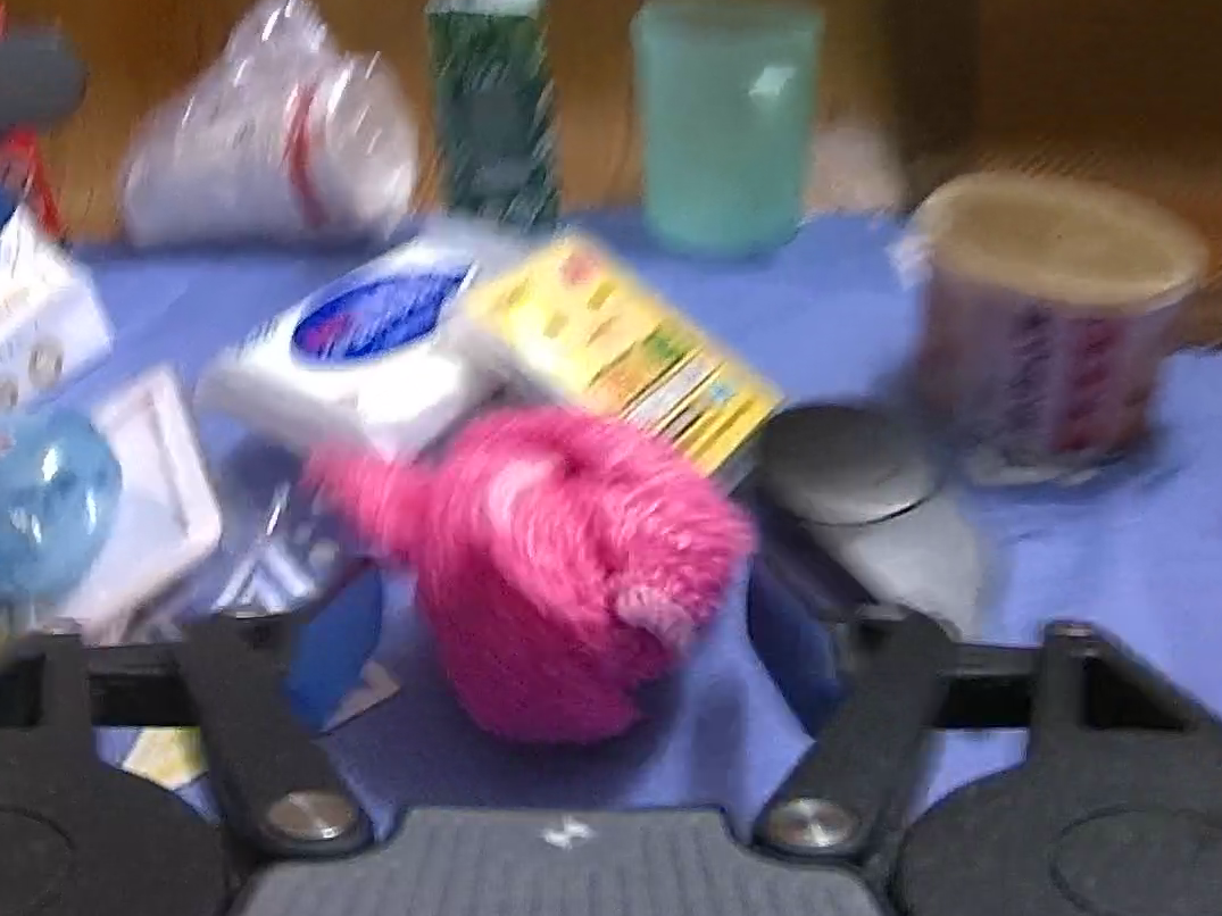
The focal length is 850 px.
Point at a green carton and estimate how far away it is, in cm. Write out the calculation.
Pixel: (492, 96)
Edges: (433, 91), (552, 88)
Span in the image = √((552 − 433)² + (91 − 88)²) = 119 px
Real span ≈ 4.8 cm
Depth = focal length × real span ÷ span in the image = 850 × 4.8 ÷ 119 = 34.3 cm
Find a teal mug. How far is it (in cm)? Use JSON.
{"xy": [723, 121], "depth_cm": 31.5}
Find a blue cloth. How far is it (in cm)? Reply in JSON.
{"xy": [1092, 551], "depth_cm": 17.2}
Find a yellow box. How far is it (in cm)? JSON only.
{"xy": [628, 348], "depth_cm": 22.7}
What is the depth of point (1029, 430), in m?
0.198
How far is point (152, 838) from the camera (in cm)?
5.1
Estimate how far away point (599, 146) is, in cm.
44.5
